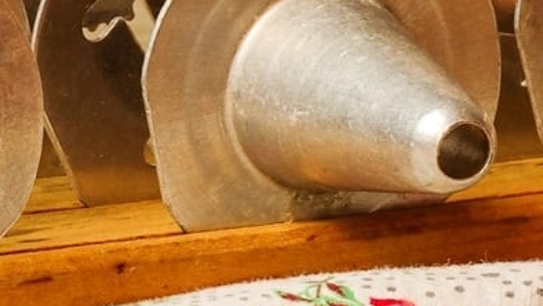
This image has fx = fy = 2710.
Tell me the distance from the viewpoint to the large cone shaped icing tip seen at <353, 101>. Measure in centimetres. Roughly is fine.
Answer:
34 centimetres
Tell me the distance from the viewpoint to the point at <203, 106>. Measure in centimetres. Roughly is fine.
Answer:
35 centimetres
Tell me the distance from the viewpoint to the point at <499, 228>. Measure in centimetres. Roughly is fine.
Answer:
36 centimetres
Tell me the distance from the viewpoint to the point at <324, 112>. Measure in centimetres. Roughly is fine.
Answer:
34 centimetres
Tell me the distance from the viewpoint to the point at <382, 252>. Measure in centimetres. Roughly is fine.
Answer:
36 centimetres
